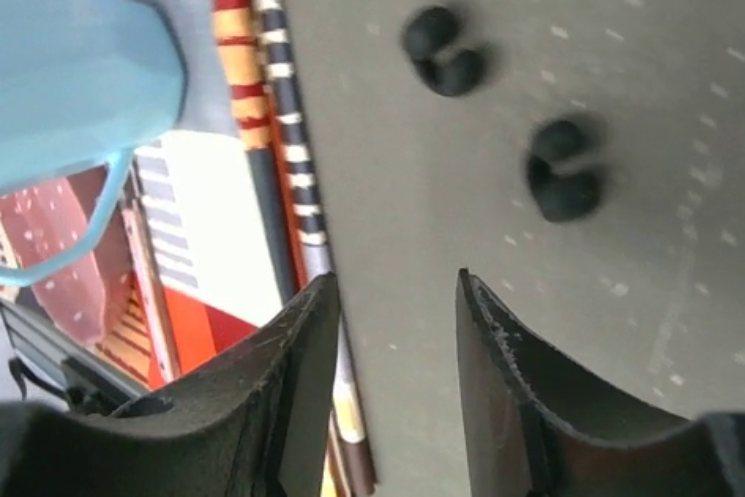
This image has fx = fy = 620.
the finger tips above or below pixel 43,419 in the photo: above
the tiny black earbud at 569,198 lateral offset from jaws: right 4.3 centimetres
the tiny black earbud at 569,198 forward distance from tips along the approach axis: 2.1 centimetres
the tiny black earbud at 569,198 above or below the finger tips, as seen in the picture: above
